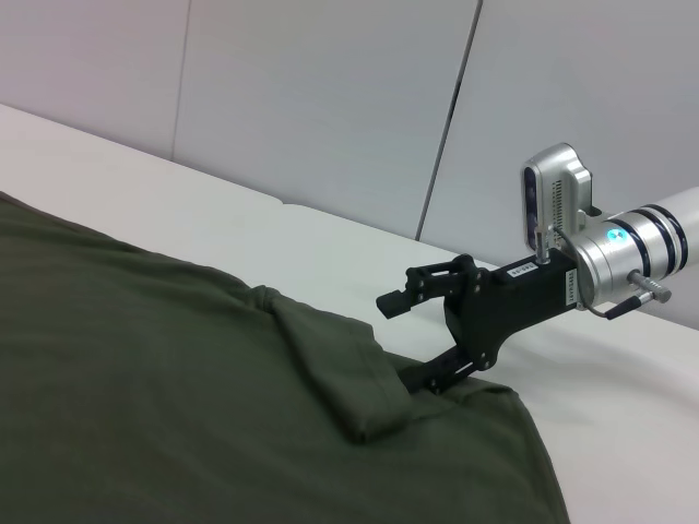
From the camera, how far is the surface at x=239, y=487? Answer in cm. roughly 35cm
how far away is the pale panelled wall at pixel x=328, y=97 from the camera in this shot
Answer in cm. roughly 80cm
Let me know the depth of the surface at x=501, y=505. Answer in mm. roughly 379mm
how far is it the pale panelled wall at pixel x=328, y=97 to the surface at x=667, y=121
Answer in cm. roughly 37cm
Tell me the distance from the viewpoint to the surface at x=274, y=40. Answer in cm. roughly 81cm
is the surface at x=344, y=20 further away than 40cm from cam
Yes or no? yes
